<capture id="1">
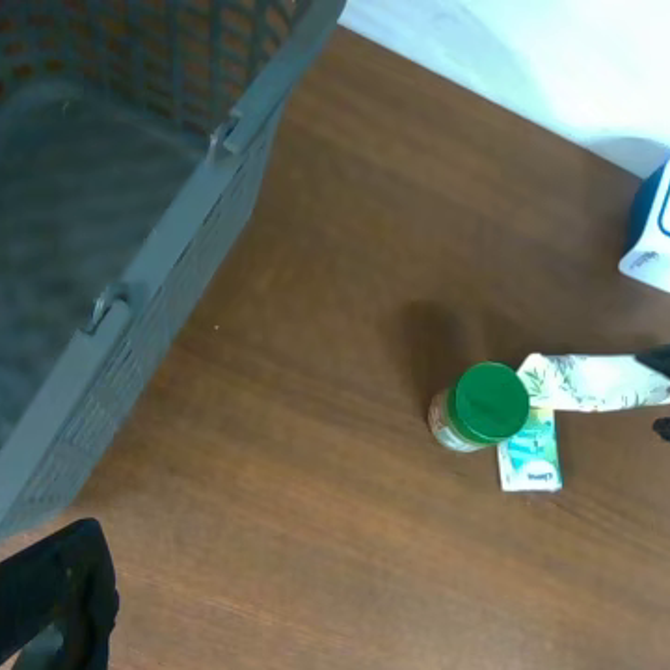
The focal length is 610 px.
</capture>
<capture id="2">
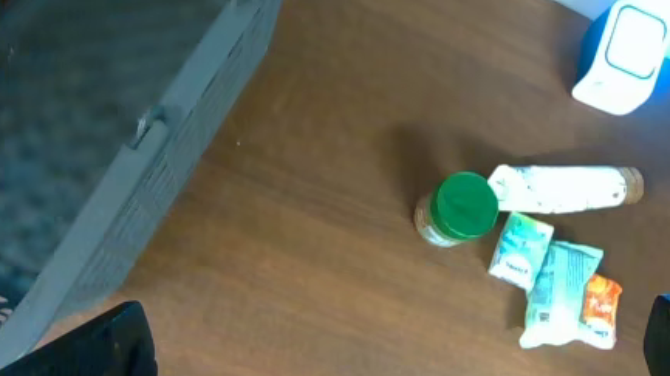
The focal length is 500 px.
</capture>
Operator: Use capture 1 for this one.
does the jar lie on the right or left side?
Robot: right
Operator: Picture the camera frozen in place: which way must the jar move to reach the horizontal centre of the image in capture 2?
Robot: left
